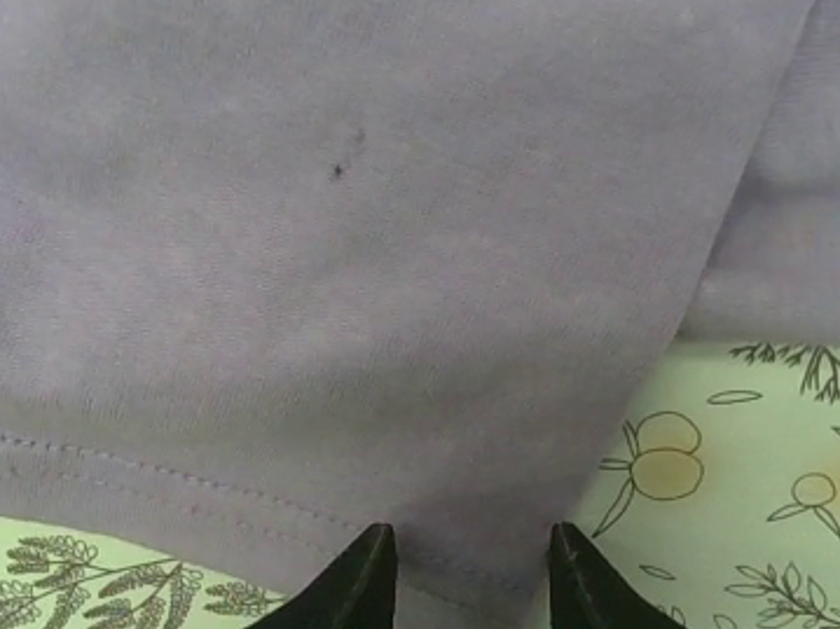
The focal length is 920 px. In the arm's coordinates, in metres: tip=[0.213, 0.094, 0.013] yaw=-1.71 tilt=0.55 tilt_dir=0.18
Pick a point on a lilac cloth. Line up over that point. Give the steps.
Lilac cloth: pixel (225, 213)
Going straight down, the gripper lands at: (473, 538)
Error right in the picture ≈ -0.032 m
Error up in the picture ≈ 0.054 m
Picture right, in the arm's axes = (cos(yaw), sin(yaw)) = (cos(-1.71), sin(-1.71)) = (-0.139, -0.990)
Picture up, in the arm's axes = (-sin(yaw), cos(yaw)) = (0.990, -0.139)
Move = error right × picture right + error up × picture up = -0.032 × (-0.139, -0.990) + 0.054 × (0.990, -0.139) = (0.058, 0.024) m
New position = tip + move = (0.213, 0.094) + (0.058, 0.024) = (0.271, 0.118) m
Length of the move = √(0.058² + 0.024²) = 0.063 m
Lined up to begin with (within 0.02 m)? 0.063 ≥ 0.02, so no
